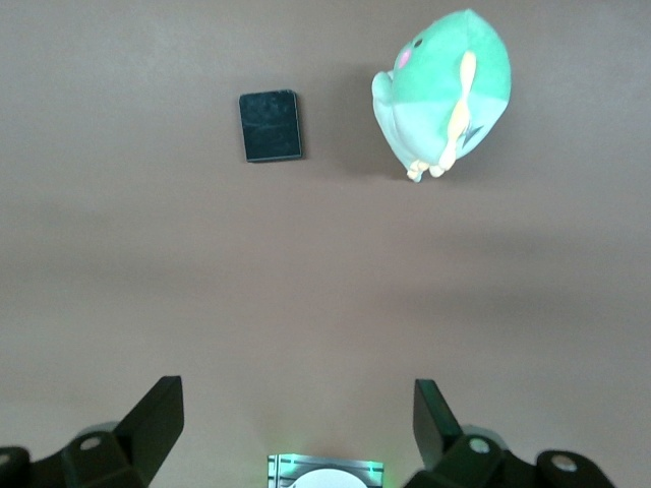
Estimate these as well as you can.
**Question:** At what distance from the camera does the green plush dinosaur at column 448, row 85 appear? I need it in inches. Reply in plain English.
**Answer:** The green plush dinosaur at column 448, row 85 is at a depth of 12.5 inches.

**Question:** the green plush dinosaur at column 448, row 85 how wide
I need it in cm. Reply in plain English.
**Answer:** From the image, the width of the green plush dinosaur at column 448, row 85 is estimated at 10.7 centimeters.

